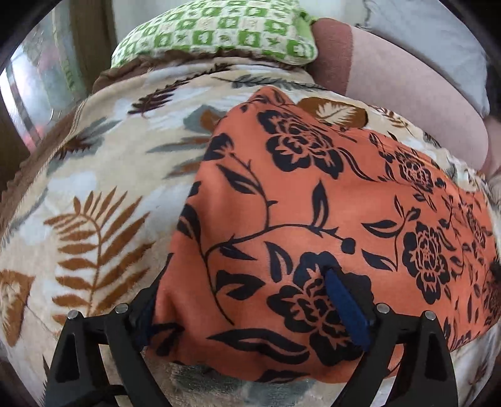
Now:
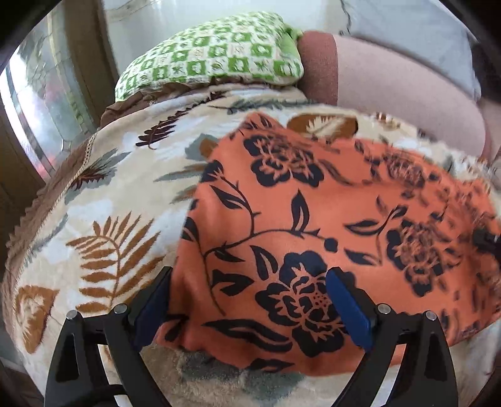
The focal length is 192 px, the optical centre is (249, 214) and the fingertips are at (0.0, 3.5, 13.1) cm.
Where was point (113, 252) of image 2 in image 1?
[93, 235]
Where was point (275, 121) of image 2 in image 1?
[288, 99]
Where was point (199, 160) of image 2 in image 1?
[200, 132]
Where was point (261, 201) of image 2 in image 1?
[277, 187]
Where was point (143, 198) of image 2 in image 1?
[132, 172]
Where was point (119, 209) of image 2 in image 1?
[104, 184]
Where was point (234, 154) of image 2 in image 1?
[246, 128]
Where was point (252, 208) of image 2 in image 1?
[267, 195]
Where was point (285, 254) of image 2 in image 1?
[302, 253]
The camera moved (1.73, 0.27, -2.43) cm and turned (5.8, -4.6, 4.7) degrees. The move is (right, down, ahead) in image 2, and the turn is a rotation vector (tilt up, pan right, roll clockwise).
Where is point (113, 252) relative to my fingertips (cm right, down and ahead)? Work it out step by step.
Same point in image 1: (93, 235)
Lens distortion: too large to triangulate
Depth by eye ≈ 15.4 cm
Right of the camera ≈ -13.6 cm
Down from the camera ≈ 3.8 cm
Offset = (right, down, depth) - fingertips = (-13.6, 3.8, 15.4) - (0.0, 3.5, 13.1) = (-13.6, 0.3, 2.3) cm
Between the fingers? no
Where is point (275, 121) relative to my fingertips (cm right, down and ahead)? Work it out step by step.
Same point in image 1: (288, 99)
Lens distortion: too large to triangulate
Depth by eye ≈ 22.1 cm
Right of the camera ≈ 3.2 cm
Down from the camera ≈ -11.8 cm
Offset = (right, down, depth) - fingertips = (3.2, -11.8, 22.1) - (0.0, 3.5, 13.1) = (3.2, -15.3, 9.0) cm
Between the fingers? no
